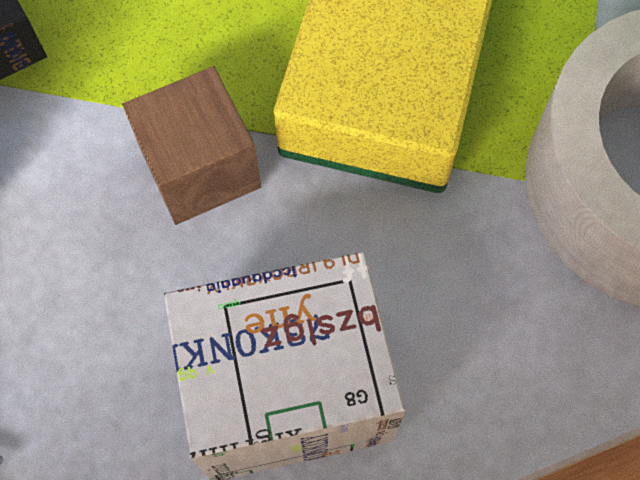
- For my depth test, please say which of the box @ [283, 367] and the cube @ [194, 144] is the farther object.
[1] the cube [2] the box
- 1
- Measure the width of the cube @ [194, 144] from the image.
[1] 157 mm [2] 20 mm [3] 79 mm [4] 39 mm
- 4
